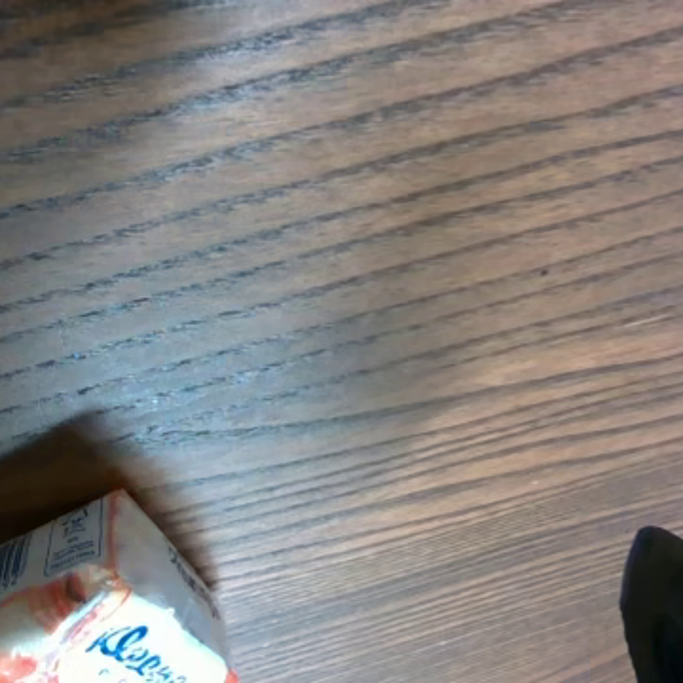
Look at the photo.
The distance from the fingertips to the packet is 38 millimeters.
